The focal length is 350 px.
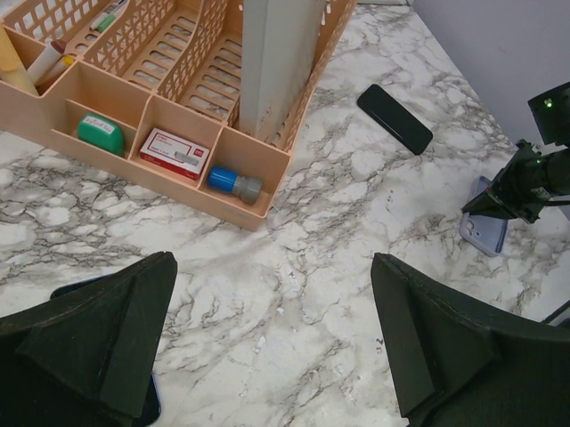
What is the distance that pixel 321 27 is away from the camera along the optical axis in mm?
508

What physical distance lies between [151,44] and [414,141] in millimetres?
447

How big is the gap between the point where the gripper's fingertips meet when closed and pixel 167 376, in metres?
0.257

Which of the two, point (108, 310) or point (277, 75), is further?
point (277, 75)

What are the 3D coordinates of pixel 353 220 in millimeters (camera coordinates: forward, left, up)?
(495, -92, -3)

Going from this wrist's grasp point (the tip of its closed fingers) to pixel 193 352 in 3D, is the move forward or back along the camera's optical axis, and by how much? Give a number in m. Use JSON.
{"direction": "forward", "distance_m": 0.205}

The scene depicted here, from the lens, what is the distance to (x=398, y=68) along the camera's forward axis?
27.58 inches

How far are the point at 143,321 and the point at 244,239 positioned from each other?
309 mm

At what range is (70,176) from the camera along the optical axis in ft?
1.278

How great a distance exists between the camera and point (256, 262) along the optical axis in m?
0.419

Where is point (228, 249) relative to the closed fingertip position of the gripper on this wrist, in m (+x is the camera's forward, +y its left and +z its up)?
(0.265, 0.064, -0.019)

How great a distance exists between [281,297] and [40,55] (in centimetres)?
35.9

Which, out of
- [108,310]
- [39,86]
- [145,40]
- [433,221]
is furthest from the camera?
[433,221]

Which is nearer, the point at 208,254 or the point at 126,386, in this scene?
the point at 126,386

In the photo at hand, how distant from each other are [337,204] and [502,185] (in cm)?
22.7

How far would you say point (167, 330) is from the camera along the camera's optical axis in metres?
0.355

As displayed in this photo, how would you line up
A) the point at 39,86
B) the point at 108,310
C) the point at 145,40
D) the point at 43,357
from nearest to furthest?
the point at 43,357 < the point at 108,310 < the point at 39,86 < the point at 145,40

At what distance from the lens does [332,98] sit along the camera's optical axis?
23.36 inches

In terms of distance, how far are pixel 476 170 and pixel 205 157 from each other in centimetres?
50.5

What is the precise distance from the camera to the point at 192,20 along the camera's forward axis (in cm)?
55.2

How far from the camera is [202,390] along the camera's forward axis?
1.125 ft

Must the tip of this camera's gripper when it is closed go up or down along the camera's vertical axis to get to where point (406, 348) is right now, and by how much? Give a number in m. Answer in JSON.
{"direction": "down", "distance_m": 0.022}

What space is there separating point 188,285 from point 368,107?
1.389 ft

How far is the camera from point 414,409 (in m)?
0.103

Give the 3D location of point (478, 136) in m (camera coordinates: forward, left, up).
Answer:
(0.690, -0.380, 0.162)

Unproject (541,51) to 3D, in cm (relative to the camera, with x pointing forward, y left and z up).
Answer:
(66.7, -48.9, 32.2)

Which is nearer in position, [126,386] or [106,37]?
[126,386]
